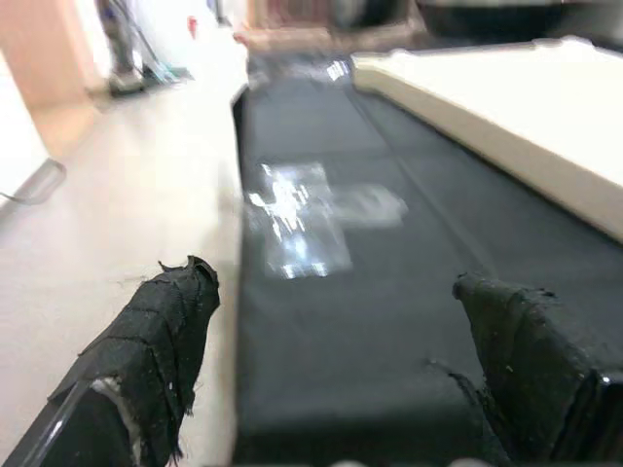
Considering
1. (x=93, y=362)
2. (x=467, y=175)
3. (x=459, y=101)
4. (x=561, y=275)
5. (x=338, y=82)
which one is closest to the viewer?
(x=93, y=362)

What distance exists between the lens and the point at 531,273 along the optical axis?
229 millimetres

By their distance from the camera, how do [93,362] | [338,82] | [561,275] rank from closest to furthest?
[93,362]
[561,275]
[338,82]

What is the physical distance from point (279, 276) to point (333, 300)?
0.040 m

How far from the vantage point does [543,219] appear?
0.277 m

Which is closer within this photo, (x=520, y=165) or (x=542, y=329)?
(x=542, y=329)

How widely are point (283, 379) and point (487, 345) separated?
116 millimetres

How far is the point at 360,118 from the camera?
47.5 cm

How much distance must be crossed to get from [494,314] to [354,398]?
0.103m

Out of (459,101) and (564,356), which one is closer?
(564,356)

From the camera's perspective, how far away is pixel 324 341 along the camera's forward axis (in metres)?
0.197

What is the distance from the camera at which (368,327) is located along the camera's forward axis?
0.653 feet

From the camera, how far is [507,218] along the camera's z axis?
280mm

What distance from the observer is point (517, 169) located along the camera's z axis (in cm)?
33.4

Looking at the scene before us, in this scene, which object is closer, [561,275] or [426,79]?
[561,275]

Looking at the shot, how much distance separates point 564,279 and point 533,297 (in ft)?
0.577

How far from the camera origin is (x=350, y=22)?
1.051 meters

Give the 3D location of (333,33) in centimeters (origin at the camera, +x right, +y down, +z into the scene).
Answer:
(5.4, -54.9, 106.6)

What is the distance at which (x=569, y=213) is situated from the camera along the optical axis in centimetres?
28.2

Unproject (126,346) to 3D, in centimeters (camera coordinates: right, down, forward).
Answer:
(-3.1, 1.9, 6.5)

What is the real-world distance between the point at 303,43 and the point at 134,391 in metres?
1.143

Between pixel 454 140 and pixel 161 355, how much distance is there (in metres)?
0.396

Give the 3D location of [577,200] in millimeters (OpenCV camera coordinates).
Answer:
(193, -24, 284)
